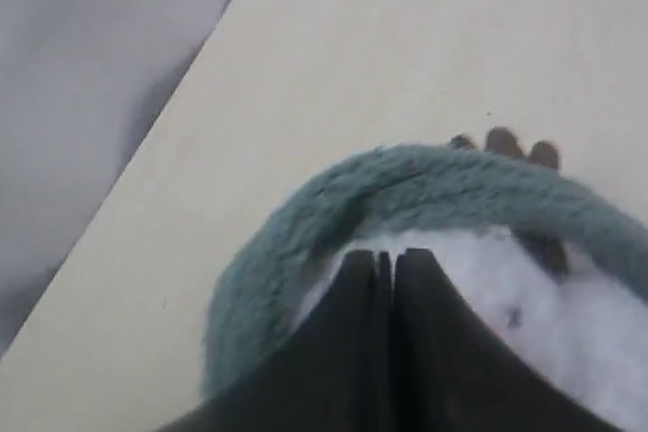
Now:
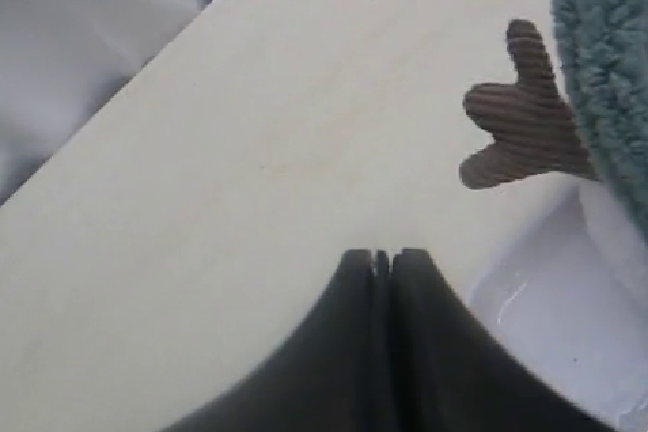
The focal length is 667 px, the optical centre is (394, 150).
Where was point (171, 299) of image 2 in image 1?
out of view
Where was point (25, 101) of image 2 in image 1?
out of view
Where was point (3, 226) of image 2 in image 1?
out of view
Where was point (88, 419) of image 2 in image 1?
out of view
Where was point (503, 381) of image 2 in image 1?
on the gripper
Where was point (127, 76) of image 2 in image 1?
out of view
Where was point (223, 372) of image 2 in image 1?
out of view
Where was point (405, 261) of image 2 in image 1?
on the gripper
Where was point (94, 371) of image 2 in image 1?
out of view
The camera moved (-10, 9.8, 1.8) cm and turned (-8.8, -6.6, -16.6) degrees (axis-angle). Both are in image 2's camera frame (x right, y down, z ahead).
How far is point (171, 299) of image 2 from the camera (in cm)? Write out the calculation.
Match in image 1: out of view, so can't triangulate
Depth by eye ≈ 39.6 cm
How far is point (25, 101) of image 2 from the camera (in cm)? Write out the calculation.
Match in image 1: out of view, so can't triangulate
Depth by eye ≈ 45.7 cm
